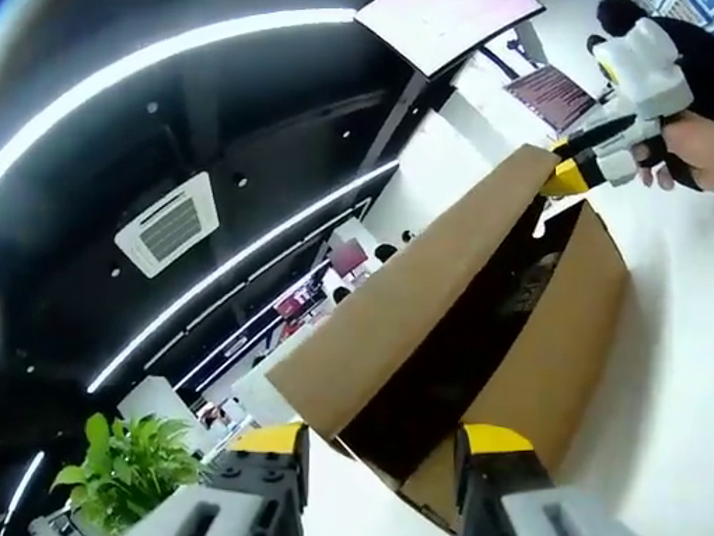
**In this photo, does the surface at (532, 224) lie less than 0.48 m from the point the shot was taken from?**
Yes

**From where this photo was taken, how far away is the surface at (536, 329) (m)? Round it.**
0.14 m

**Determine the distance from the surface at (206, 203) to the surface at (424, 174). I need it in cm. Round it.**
395 cm

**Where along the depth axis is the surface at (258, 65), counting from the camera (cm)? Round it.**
188 cm

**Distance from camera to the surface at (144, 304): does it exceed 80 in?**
Yes

